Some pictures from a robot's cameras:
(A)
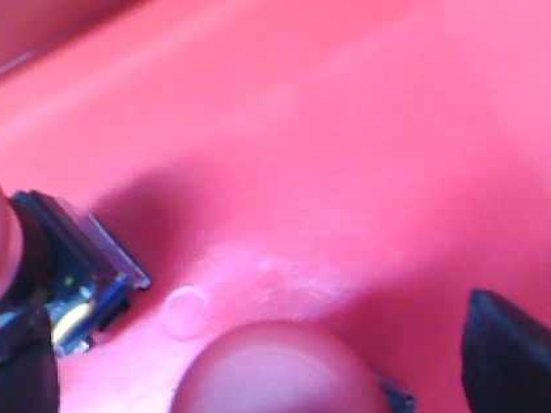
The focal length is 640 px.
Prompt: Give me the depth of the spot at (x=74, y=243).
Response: 15.9 centimeters

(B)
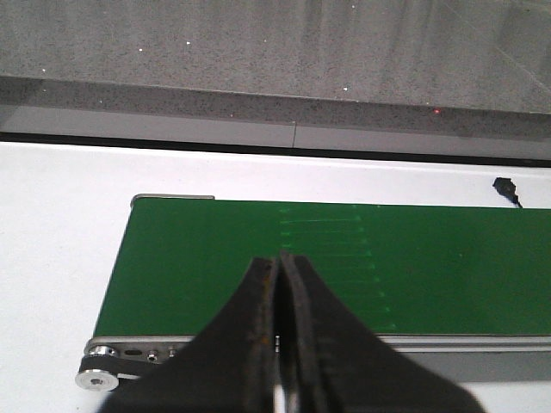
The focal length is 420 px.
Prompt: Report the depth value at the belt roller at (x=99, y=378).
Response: 28.1 centimeters

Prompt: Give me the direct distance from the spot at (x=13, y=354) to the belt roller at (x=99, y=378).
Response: 12.5 centimeters

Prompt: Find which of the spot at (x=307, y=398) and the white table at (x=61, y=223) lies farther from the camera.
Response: The white table at (x=61, y=223)

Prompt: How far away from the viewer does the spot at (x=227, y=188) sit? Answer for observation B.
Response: 54.2 centimeters

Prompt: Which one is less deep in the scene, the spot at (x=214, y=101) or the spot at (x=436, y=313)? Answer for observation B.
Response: The spot at (x=436, y=313)

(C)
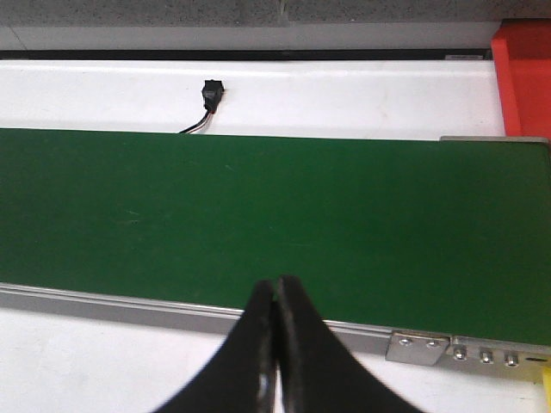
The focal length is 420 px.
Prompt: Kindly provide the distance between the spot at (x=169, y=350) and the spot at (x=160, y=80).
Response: 32.5 centimeters

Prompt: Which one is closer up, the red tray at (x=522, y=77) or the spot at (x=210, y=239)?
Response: The spot at (x=210, y=239)

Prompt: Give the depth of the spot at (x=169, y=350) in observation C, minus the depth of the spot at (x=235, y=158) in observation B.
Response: -25.7 centimeters

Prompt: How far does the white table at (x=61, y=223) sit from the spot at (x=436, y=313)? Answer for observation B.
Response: 39.2 centimeters

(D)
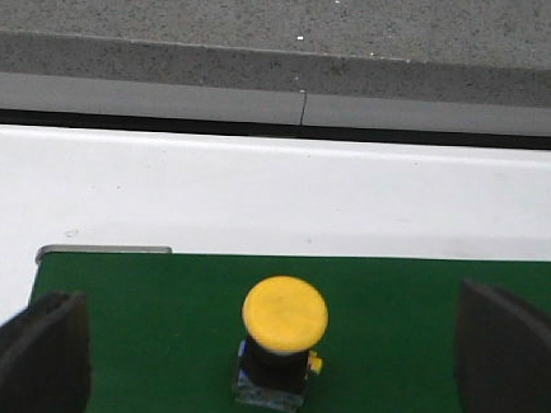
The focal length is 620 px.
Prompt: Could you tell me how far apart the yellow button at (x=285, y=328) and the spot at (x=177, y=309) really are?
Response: 11.7 centimeters

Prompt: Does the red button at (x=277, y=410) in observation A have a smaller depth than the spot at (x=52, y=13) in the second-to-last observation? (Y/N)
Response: Y

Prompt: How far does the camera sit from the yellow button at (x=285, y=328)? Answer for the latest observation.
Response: 25.8 centimeters

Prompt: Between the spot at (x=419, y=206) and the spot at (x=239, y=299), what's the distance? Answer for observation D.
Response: 21.6 centimeters

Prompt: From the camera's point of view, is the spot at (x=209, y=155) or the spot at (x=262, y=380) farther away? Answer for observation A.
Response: The spot at (x=209, y=155)

